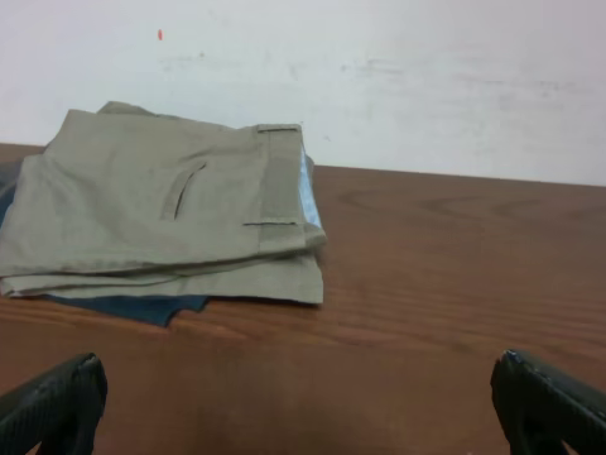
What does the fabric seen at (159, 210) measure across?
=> 25.7 cm
